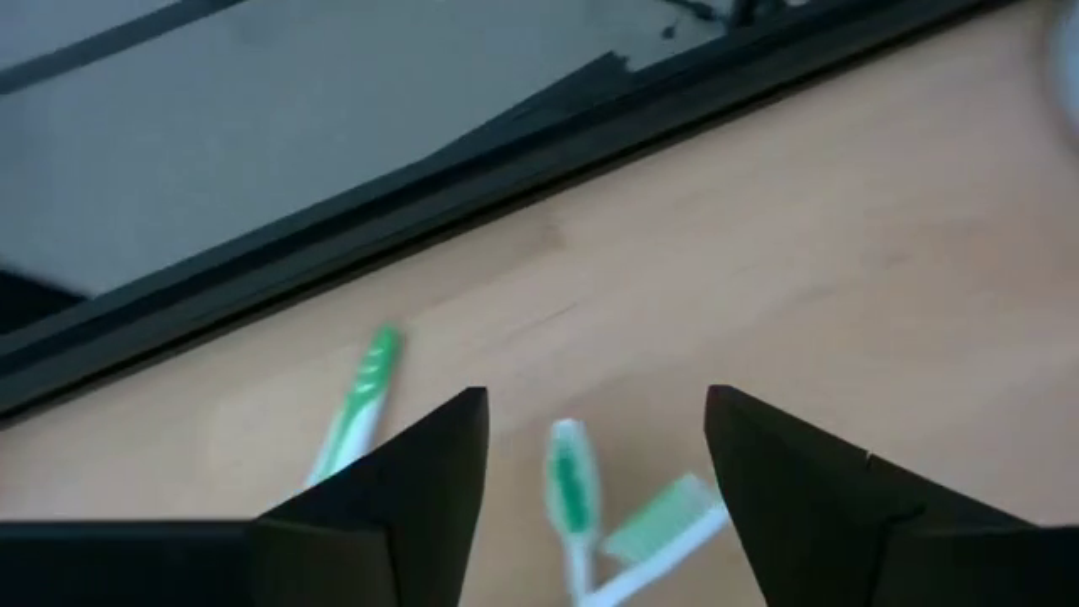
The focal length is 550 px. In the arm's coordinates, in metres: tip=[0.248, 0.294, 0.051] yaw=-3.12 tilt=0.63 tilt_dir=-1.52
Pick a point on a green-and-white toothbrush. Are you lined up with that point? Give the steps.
Green-and-white toothbrush: at (570, 461)
Spot straight below the gripper: (583, 425)
Gap right in the picture: about -0.004 m
Gap up in the picture: about -0.010 m
Picture right, in the arm's axes = (cos(yaw), sin(yaw)) = (cos(-3.12), sin(-3.12)) = (-1.000, -0.022)
Picture up, in the arm's axes = (-sin(yaw), cos(yaw)) = (0.022, -1.000)
Move = gap right * picture right + gap up * picture up = -0.004 * (-1.000, -0.022) + (-0.010) * (0.022, -1.000) = (0.004, 0.010) m
Target = tip + move = (0.248, 0.294) + (0.004, 0.010) = (0.252, 0.304) m
Length of the move = sqrt(0.004^2 + 0.010^2) = 0.011 m
Lined up (within 0.02 m)? 0.011 < 0.02, so yes
